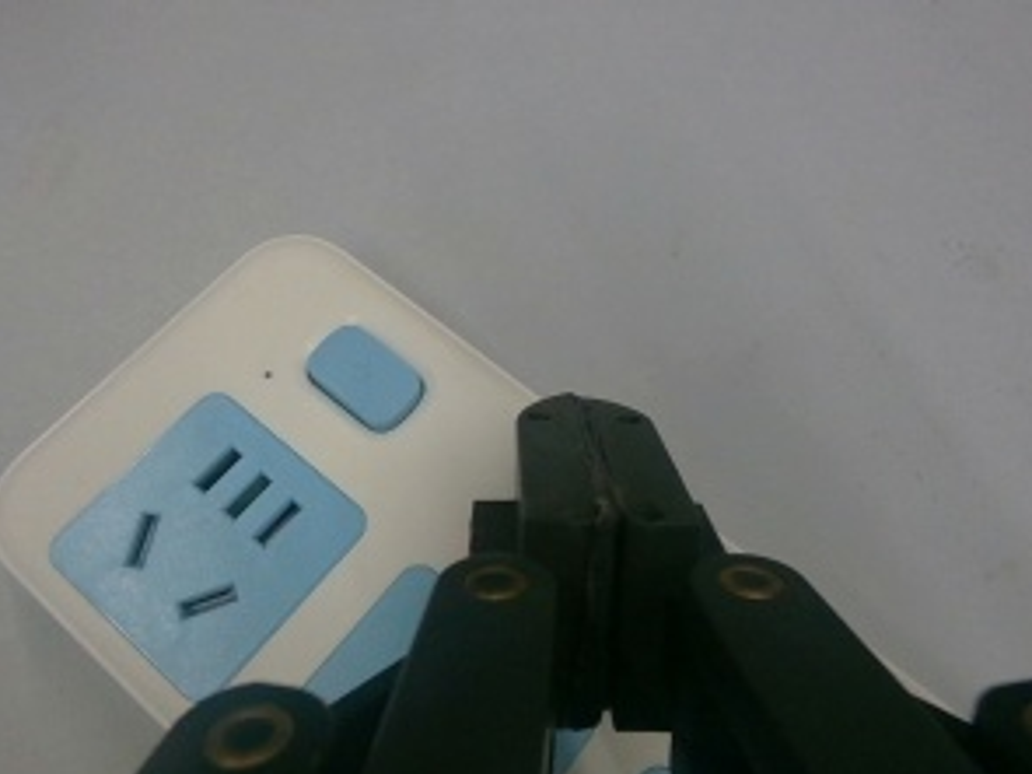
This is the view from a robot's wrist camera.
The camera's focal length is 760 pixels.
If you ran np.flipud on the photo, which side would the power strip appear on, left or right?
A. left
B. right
A
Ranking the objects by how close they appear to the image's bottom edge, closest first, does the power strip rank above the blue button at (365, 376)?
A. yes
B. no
A
